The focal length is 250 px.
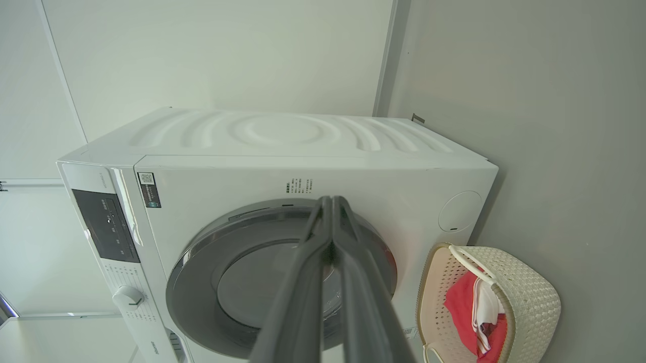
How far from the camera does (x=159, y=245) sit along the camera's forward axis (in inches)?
15.07

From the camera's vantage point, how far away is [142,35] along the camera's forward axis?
2.389 feet

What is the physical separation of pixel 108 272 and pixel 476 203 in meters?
0.661

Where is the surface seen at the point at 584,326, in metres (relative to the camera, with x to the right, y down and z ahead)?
(0.367, 0.207, 0.322)

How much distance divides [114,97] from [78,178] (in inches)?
25.28

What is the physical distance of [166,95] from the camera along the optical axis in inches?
32.06

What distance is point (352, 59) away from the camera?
2.800ft

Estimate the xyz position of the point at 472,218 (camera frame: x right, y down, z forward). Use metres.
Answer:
(0.291, 0.077, 0.478)

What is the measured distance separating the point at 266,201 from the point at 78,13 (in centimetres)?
87.3

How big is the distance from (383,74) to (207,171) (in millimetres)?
746

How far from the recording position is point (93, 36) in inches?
27.81

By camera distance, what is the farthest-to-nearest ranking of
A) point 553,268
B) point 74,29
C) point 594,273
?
point 74,29 > point 553,268 > point 594,273

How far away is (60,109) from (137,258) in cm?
77.9

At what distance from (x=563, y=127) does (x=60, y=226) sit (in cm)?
151.2

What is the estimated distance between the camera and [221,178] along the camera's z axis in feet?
1.151

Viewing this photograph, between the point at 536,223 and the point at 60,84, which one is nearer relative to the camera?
the point at 536,223

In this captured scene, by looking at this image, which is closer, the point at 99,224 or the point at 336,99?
the point at 99,224

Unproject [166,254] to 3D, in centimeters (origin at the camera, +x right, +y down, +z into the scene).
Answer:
(-24.9, 12.1, 39.3)

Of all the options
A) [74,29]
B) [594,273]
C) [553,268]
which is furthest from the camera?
[74,29]

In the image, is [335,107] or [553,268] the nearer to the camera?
[553,268]

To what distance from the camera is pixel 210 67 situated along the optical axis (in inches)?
31.35

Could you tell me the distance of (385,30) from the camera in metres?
0.827

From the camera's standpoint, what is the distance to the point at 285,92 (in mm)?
856
